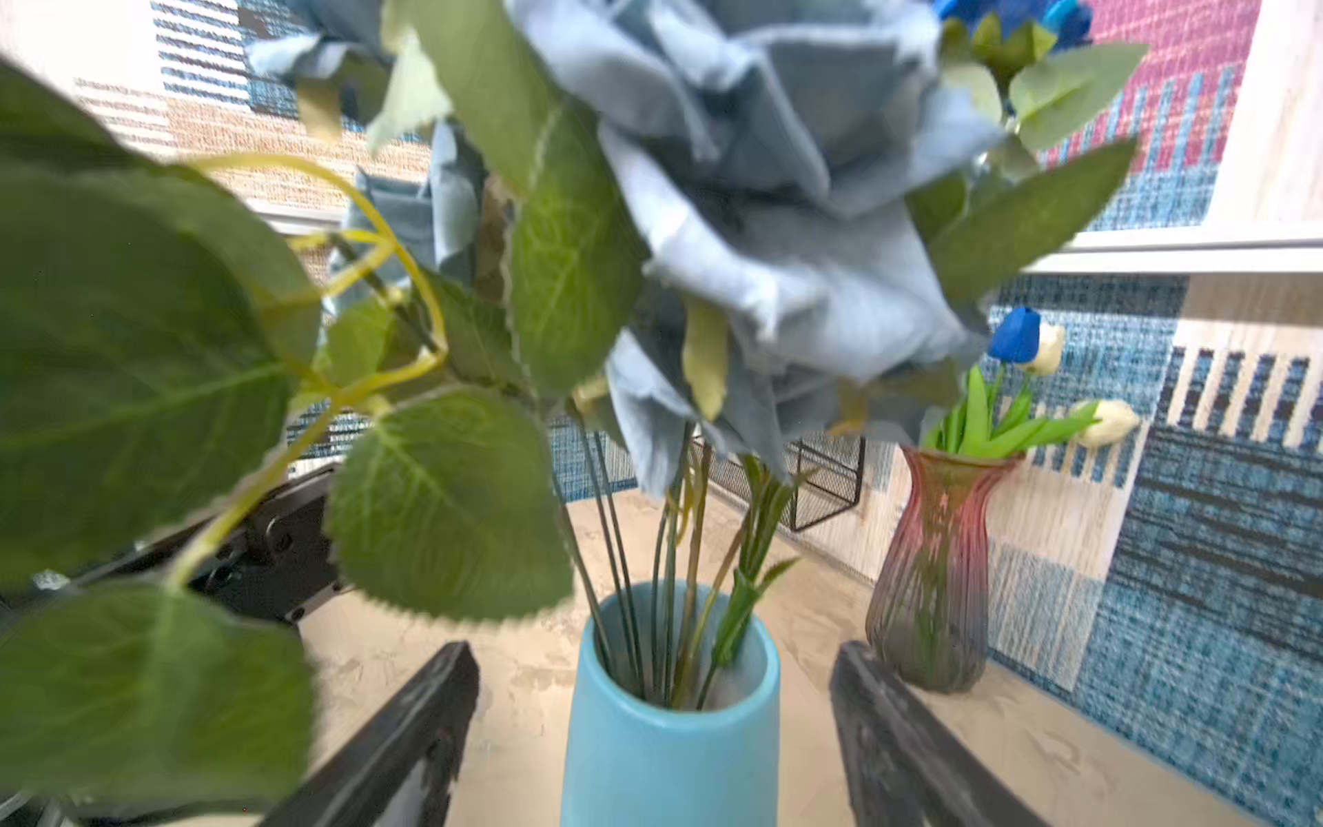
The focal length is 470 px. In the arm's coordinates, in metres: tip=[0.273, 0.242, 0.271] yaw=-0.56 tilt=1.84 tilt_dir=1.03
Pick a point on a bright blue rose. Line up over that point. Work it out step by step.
Bright blue rose: at (1013, 346)
Where the gripper would land: below the picture
Error right in the picture ≈ 0.289 m
Error up in the picture ≈ 0.291 m
Picture right, in the arm's axes = (cos(yaw), sin(yaw)) = (cos(-0.56), sin(-0.56)) = (0.847, -0.531)
Picture up, in the arm's axes = (-sin(yaw), cos(yaw)) = (0.531, 0.847)
Move = error right * picture right + error up * picture up = 0.289 * (0.847, -0.531) + 0.291 * (0.531, 0.847) = (0.399, 0.093) m
Target = tip + move = (0.273, 0.242) + (0.399, 0.093) = (0.672, 0.335) m
Length of the move = sqrt(0.399^2 + 0.093^2) = 0.410 m
Lined up already (within 0.02 m)? 0.410 >= 0.02, so no
